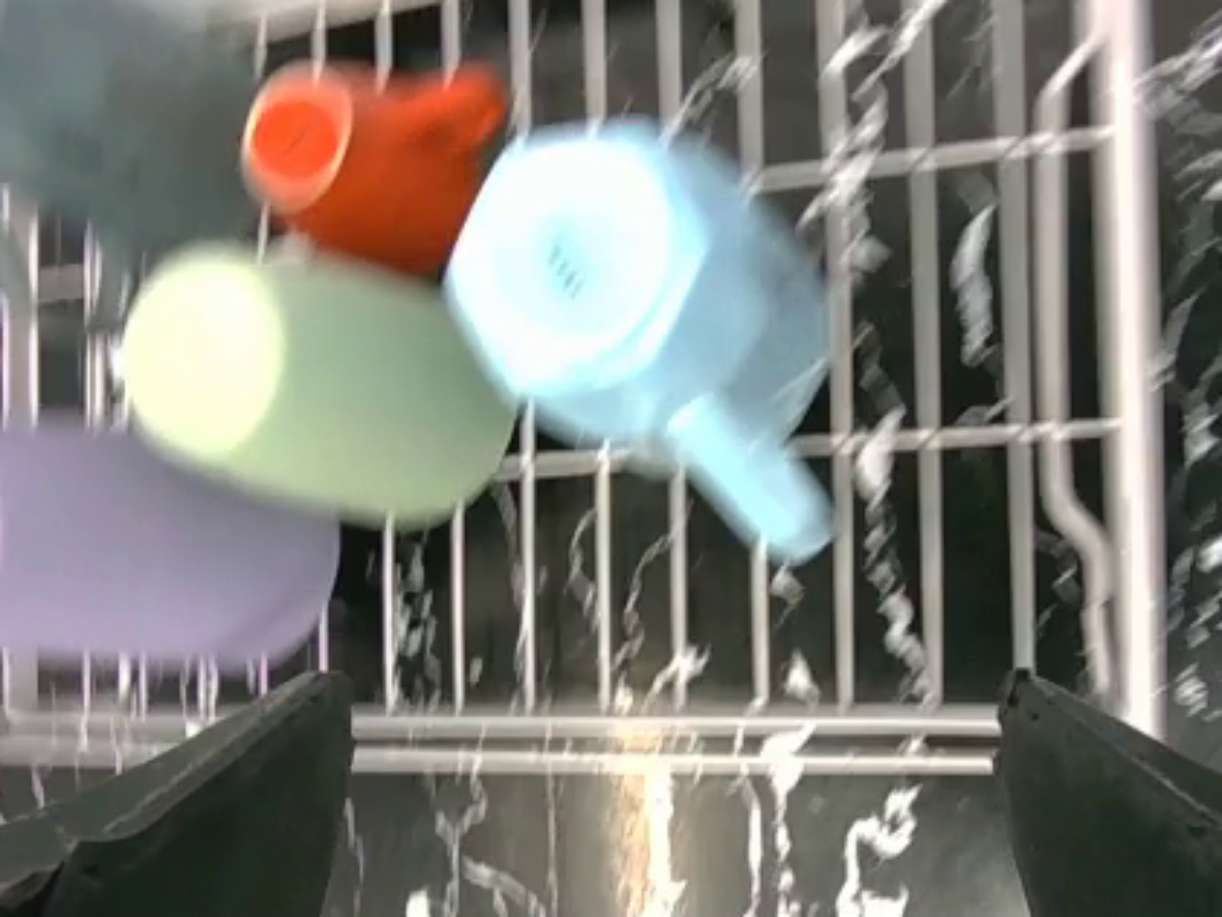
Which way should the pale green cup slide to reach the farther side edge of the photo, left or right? right
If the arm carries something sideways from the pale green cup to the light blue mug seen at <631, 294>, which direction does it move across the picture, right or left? right
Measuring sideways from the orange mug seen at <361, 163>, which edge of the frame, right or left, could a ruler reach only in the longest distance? right
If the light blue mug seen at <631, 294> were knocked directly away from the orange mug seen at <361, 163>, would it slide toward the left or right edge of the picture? right
